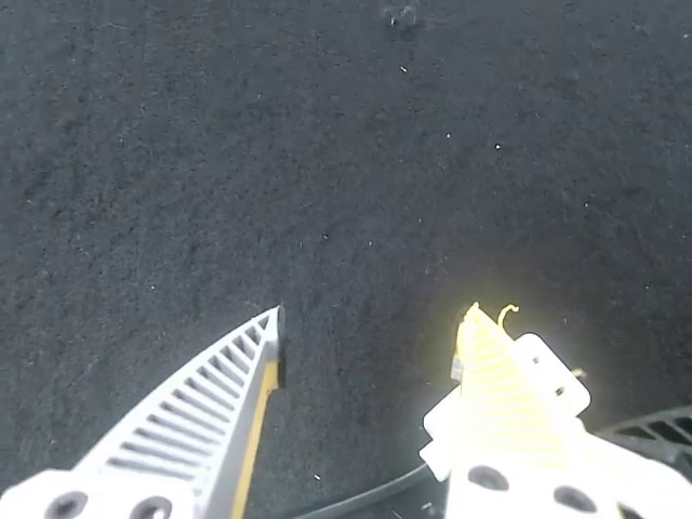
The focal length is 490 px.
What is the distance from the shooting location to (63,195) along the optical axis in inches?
9.04

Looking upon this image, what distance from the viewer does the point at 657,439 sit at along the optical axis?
0.10 meters

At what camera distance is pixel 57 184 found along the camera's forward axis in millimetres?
233

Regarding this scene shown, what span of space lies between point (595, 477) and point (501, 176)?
17.1cm

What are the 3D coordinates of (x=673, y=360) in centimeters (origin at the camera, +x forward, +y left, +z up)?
(18.5, -12.7, -4.1)

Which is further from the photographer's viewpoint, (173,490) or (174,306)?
(174,306)

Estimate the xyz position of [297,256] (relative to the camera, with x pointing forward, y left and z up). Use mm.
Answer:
(210, 15, -2)

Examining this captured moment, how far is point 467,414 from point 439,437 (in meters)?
0.10

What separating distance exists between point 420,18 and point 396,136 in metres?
0.08

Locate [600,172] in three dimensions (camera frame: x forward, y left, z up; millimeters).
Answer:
(222, -120, 36)

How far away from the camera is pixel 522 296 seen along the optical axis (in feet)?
0.65

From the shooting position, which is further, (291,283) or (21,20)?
(21,20)

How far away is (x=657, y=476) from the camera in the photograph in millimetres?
84

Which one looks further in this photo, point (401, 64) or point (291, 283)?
point (401, 64)

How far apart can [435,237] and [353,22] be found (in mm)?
140

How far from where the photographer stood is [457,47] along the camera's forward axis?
26.1 centimetres

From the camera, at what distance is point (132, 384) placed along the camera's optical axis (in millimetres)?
189

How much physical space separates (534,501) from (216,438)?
0.05 metres

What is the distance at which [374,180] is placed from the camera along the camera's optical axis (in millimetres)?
226

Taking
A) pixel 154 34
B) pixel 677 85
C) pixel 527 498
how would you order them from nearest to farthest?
pixel 527 498, pixel 677 85, pixel 154 34

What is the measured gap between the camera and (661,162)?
223 millimetres

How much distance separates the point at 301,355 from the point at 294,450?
34mm

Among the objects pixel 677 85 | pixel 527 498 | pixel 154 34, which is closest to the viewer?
pixel 527 498
